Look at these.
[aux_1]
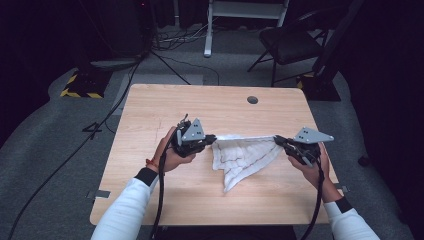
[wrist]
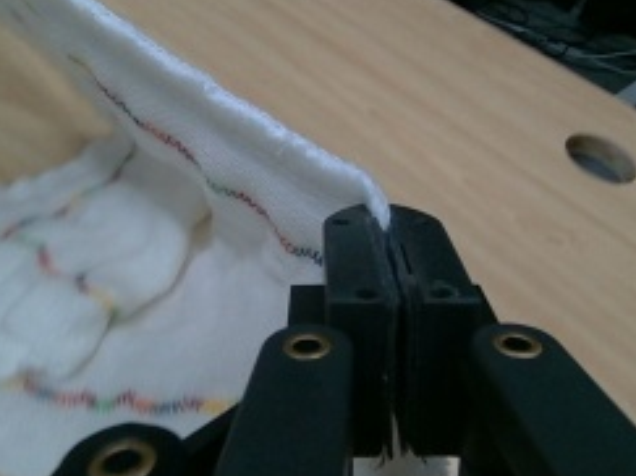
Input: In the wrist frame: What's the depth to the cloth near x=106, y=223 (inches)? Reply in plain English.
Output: Around 10.4 in.
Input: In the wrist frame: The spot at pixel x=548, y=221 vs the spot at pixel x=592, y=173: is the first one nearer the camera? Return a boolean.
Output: True
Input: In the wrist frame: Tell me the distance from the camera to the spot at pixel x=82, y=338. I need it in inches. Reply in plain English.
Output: About 8.8 in.
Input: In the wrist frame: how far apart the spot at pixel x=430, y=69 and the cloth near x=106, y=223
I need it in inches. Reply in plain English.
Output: It comes to 10.2 in.
